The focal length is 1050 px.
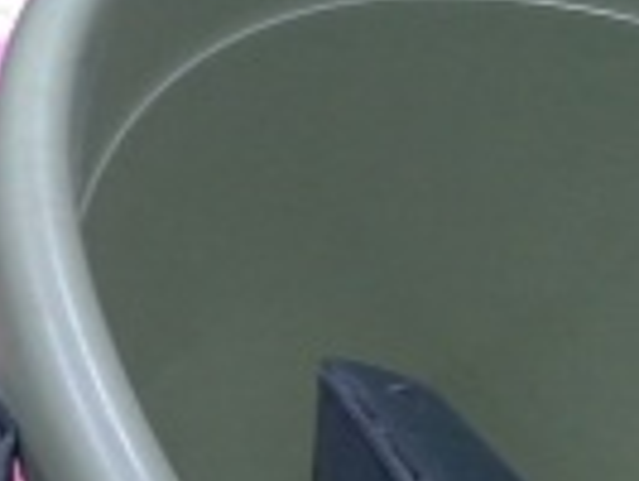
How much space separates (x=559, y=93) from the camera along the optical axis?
226 mm

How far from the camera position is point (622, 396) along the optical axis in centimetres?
24.1

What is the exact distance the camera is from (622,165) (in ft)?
0.76

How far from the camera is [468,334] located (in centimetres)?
23.9

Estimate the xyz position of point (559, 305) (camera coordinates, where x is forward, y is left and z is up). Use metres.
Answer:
(0.240, -0.049, -0.015)

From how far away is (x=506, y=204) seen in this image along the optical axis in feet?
0.76

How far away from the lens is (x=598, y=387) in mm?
241

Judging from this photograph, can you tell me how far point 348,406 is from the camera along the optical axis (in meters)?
0.09

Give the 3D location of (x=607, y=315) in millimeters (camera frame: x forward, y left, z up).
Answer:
(239, -59, -17)

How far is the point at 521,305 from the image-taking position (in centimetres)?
24.0

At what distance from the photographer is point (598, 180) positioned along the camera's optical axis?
0.23 m
